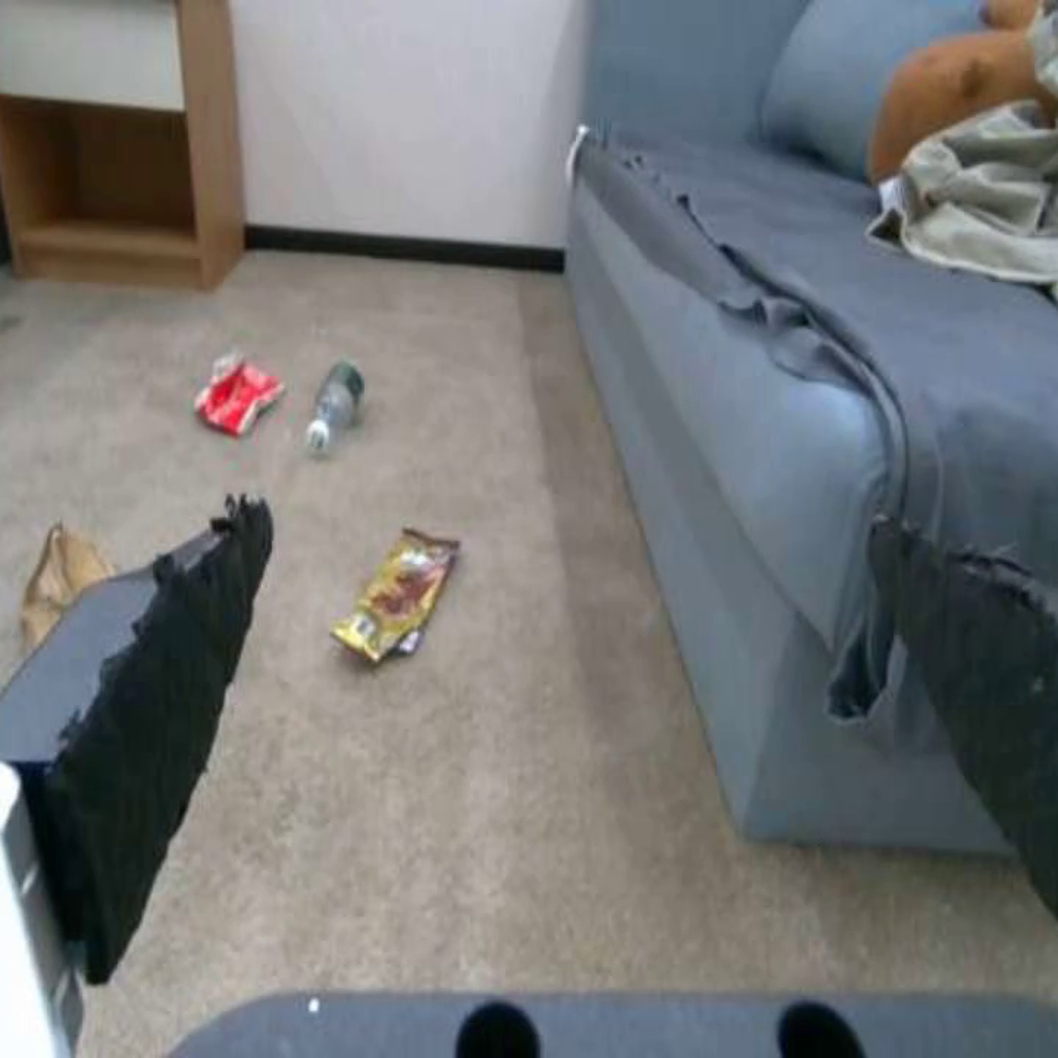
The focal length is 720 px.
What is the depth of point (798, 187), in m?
1.062
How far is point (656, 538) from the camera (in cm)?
87.2
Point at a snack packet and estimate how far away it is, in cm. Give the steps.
Position in the image: (390, 614)
Opposite edges: (375, 575), (430, 614)
Apparent size = sqrt((430 - 375)^2 + (614 - 575)^2) = 67 px
Actual size: about 7.8 cm
Distance = focal length * actual size / apparent size = 720 * 7.8 / 67 = 83.8 cm
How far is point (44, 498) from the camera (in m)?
0.895
